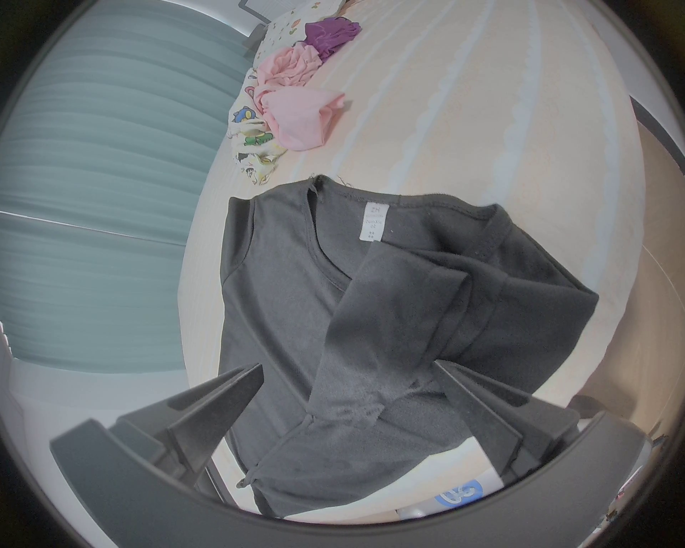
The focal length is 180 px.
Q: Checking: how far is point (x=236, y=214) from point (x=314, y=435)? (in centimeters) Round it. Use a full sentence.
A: Going straight from point (x=236, y=214) to point (x=314, y=435) covers 31 centimeters.
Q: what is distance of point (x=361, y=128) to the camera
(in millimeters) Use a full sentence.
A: From the lens, point (x=361, y=128) is about 165 millimeters away.
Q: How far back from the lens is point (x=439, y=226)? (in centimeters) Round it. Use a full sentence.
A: The distance from the camera to point (x=439, y=226) is 11 centimeters.
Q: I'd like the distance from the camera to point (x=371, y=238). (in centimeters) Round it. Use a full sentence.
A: Point (x=371, y=238) is at a depth of 14 centimeters.
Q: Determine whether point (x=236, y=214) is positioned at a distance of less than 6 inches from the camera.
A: no
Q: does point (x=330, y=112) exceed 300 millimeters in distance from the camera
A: no
